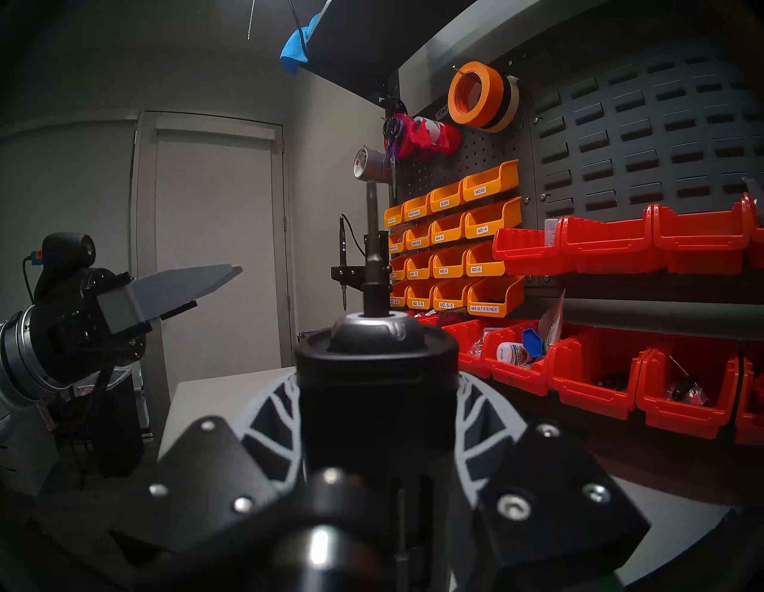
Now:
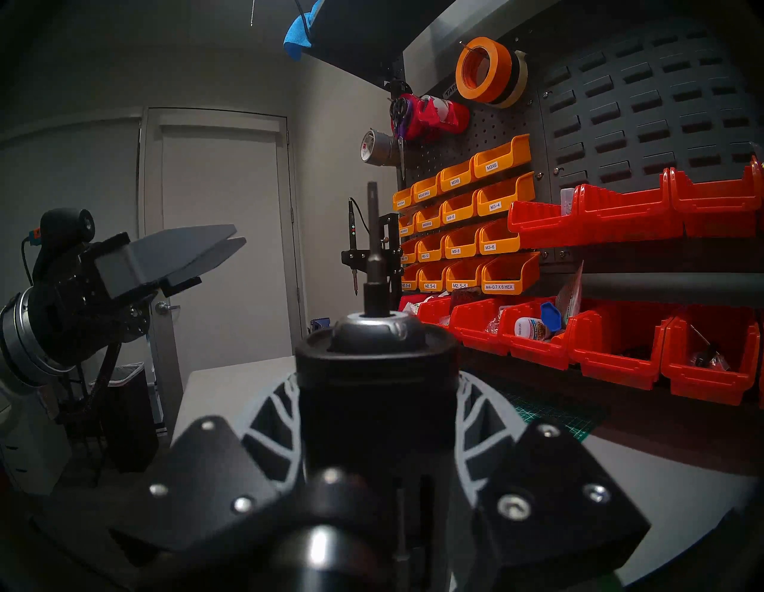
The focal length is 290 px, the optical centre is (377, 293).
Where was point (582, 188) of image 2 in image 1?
[565, 219]
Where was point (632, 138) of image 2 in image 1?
[620, 168]
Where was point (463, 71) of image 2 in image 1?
[455, 94]
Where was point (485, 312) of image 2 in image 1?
[470, 333]
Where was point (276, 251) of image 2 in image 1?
[267, 258]
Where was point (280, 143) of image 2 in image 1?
[275, 151]
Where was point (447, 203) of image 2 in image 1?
[436, 223]
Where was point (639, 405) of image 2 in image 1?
[618, 429]
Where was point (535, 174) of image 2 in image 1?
[522, 199]
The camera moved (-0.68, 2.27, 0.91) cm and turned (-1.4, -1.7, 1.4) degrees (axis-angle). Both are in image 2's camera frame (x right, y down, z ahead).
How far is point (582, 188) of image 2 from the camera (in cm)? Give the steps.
Match in image 1: (565, 219)
Lens distortion: too large to triangulate
Estimated depth ≈ 32.3 cm
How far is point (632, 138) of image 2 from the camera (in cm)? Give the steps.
Match in image 1: (620, 168)
Lens distortion: too large to triangulate
Estimated depth ≈ 36.2 cm
